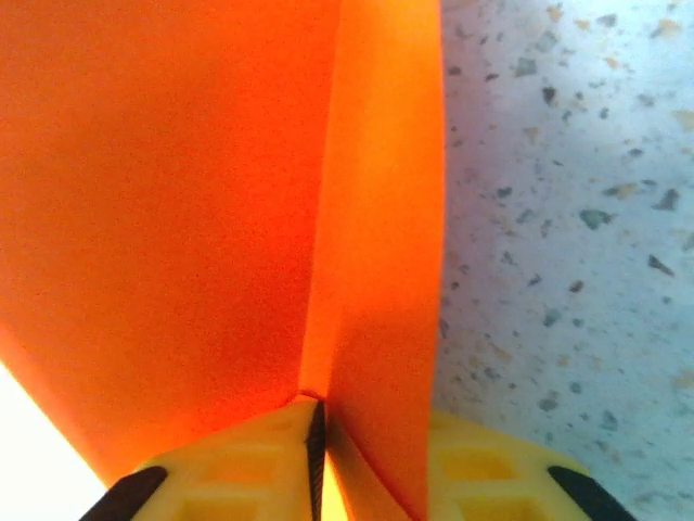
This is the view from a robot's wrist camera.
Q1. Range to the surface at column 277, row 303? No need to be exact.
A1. 0.09 m

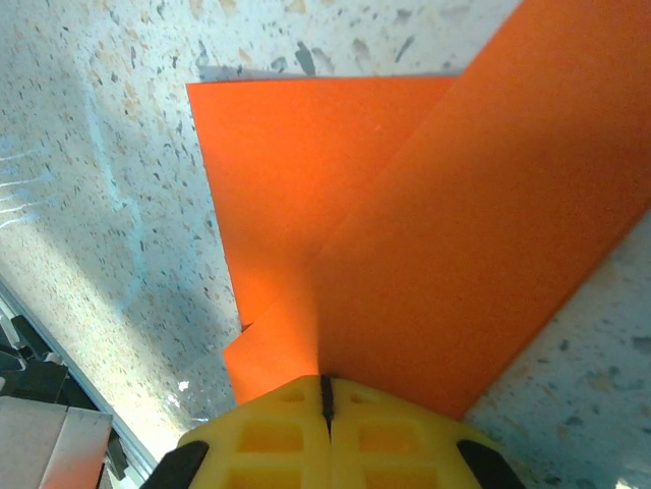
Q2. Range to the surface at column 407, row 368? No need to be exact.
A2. 0.07 m

